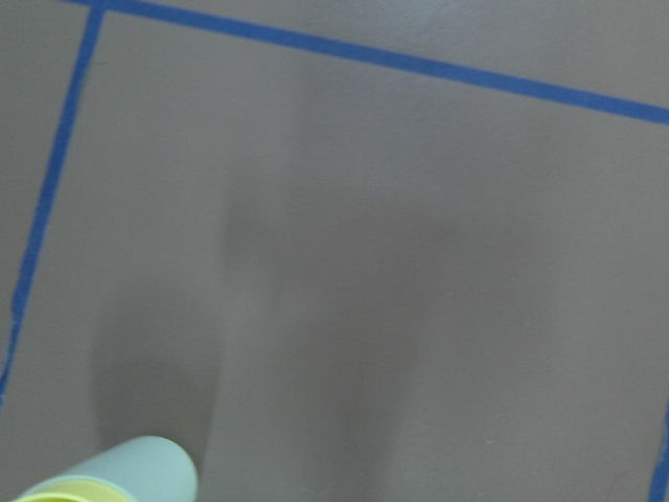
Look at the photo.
* **the spot at pixel (411, 442) camera distance:** 30.0 cm
* **depth at the spot at pixel (559, 96):** 30.5 cm
* **depth to the spot at pixel (623, 159):** 30.1 cm
* **the spot at pixel (516, 169) distance to camera:** 30.5 cm
* **depth to the spot at pixel (614, 457):** 29.3 cm
* **line length the spot at pixel (324, 249) to the spot at pixel (559, 96):** 17.7 cm
* **viewer distance to the spot at pixel (324, 249):** 30.9 cm
